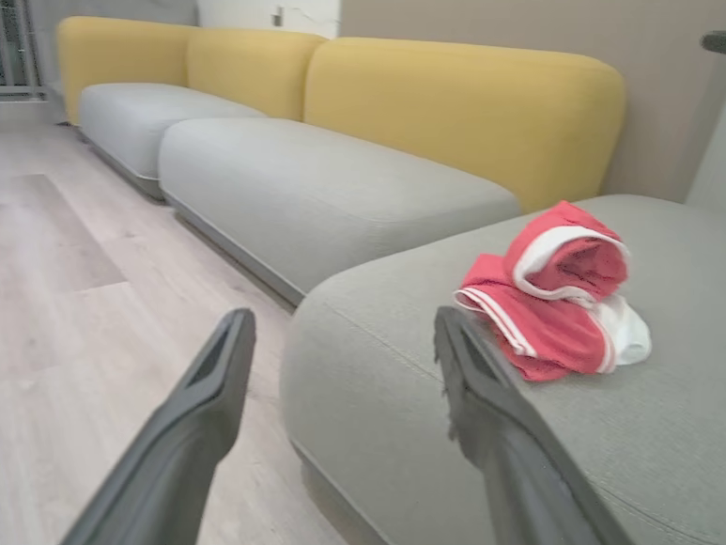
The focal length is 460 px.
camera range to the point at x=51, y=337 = 1004 mm
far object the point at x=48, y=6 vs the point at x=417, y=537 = the point at x=48, y=6
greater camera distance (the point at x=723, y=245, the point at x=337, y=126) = the point at x=337, y=126
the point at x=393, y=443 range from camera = 503 mm
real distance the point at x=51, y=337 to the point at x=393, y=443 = 887 mm
